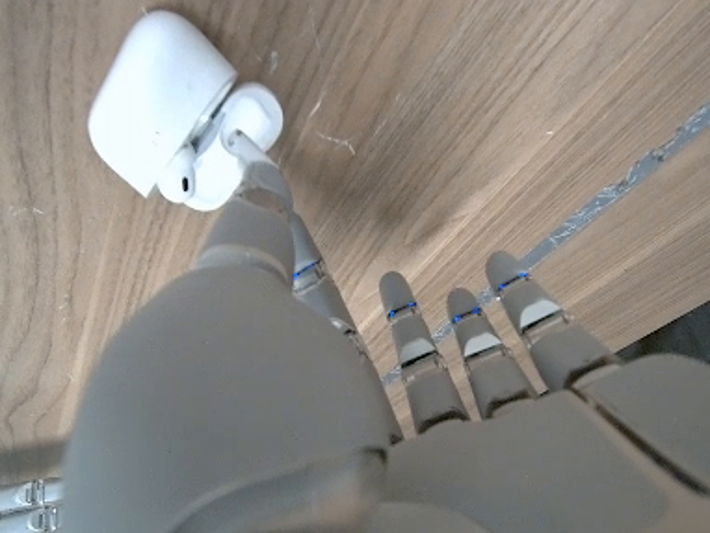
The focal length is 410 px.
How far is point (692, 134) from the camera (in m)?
0.232
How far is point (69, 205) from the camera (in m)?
0.186
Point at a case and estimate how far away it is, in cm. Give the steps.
Pixel: (158, 106)
Opposite edges: (123, 179), (226, 59)
Apparent size = √((226 - 123)² + (179 - 59)²) = 158 px
True size ≈ 5.6 cm
Distance from the camera = focal length × true size / apparent size = 410 × 5.6 / 158 = 14.5 cm
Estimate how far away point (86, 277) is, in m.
0.222
